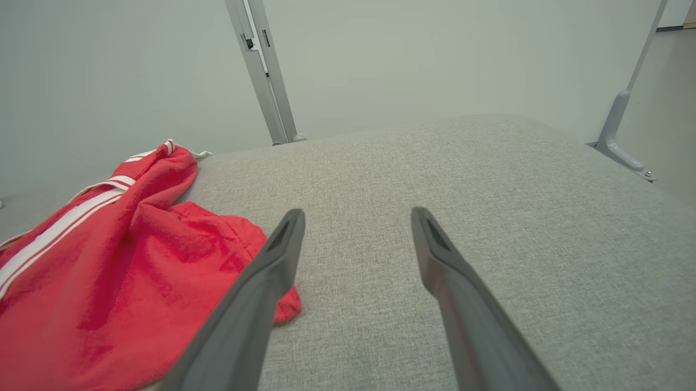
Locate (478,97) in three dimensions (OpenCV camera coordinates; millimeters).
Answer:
(357, -265, 720)

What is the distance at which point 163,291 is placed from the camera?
197 millimetres

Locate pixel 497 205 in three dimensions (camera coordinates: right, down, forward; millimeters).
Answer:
(133, 10, 235)

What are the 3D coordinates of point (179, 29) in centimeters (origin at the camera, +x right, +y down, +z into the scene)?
(-36.7, -36.5, 57.1)

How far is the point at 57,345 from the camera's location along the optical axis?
15.2cm

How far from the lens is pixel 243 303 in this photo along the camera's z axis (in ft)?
0.214

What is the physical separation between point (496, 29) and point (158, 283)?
2.646 ft

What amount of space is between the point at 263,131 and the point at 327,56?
253 mm

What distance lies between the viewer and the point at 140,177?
0.270 meters

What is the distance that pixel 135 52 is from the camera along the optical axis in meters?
0.586

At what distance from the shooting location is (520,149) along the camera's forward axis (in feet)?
1.026

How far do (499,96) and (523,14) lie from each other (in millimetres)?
195

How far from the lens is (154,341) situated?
165 mm

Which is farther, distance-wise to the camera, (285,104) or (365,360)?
(285,104)

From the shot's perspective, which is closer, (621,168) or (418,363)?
(418,363)

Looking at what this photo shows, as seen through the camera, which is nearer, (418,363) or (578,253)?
(418,363)

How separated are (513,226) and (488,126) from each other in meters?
0.217

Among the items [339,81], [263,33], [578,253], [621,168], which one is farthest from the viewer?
[339,81]

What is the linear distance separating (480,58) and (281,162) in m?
0.604

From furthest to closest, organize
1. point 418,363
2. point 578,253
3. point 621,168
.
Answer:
point 621,168, point 578,253, point 418,363

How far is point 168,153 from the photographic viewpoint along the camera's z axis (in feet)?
1.091

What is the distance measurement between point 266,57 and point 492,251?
0.643 m

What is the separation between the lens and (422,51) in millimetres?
646
